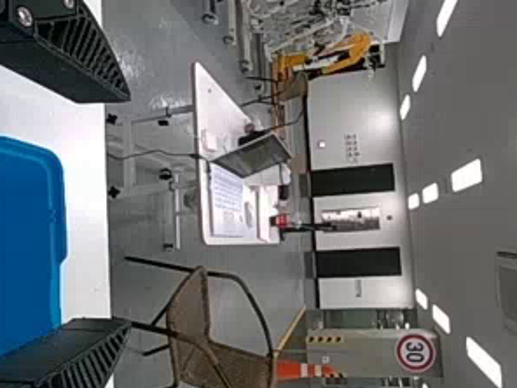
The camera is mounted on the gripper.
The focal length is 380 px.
Q: Should a person facing the camera turn left to look at the round red-rimmed sign?
A) yes
B) no
A: A)
Q: If the round red-rimmed sign drifted to the left in the image and the orange cone didn't move, would the two get closer horizontally?
A) yes
B) no
A: A)
